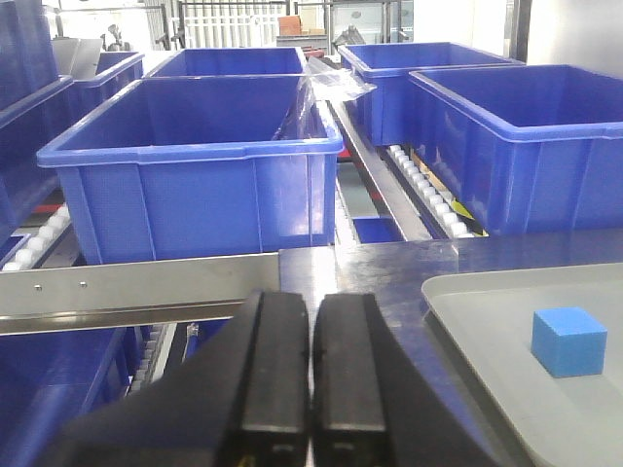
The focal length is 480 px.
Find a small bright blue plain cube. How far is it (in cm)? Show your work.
Pixel: (568, 336)
Opposite edges: (569, 307), (569, 376)
Span in the image = 376 − 307 = 69 px
True span ≈ 4.8 cm
Distance from the camera = focal length × true span ÷ span in the image = 480 × 4.8 ÷ 69 = 33.4 cm
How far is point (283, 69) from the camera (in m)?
1.379
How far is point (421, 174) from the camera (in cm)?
91.3
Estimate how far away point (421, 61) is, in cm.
140.3
